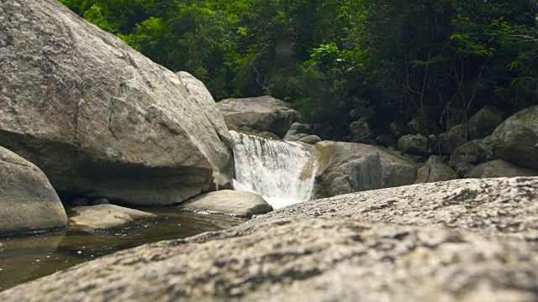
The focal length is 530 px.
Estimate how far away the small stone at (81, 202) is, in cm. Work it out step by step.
Opposite edges: (71, 202), (89, 201)
Actual size ≈ 33.7 cm
Size in pixels = √((89 - 71)² + (202 - 201)²) = 18 px
Depth = focal length × actual size / size in pixels = 530 × 33.7 / 18 = 992.3 cm
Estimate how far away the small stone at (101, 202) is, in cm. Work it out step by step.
Opposite edges: (91, 202), (108, 200)
Actual size ≈ 31.7 cm
Size in pixels = √((108 - 91)² + (202 - 200)²) = 17 px
Depth = focal length × actual size / size in pixels = 530 × 31.7 / 17 = 988.3 cm
